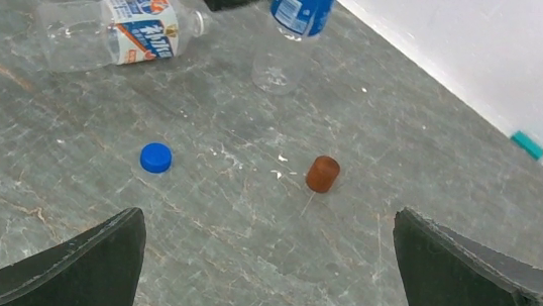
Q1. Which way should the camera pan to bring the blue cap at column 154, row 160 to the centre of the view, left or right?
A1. left

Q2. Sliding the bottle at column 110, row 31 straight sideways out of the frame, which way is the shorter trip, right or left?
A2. left

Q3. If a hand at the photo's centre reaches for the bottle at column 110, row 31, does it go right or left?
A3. left

